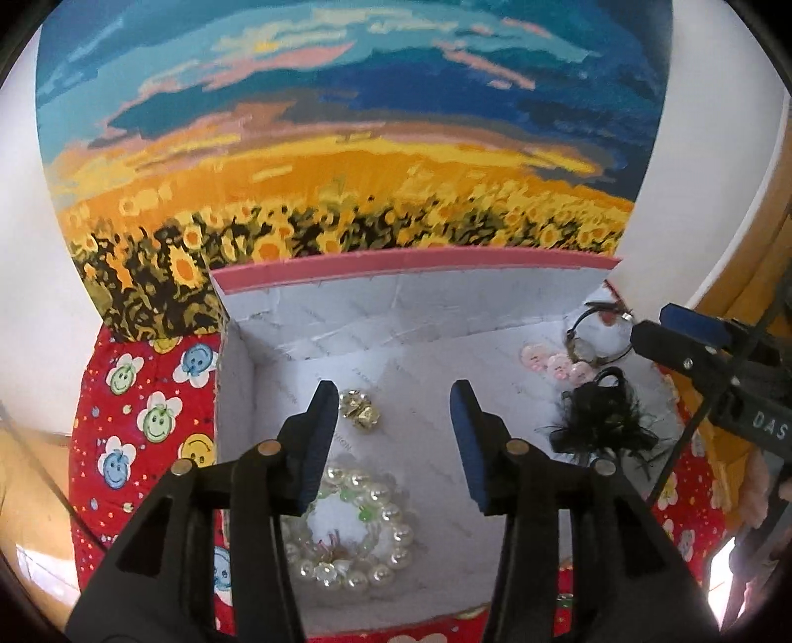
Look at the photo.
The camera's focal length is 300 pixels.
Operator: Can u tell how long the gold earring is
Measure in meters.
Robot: 0.028
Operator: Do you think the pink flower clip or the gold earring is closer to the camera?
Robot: gold earring
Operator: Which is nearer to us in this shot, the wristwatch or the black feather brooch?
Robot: black feather brooch
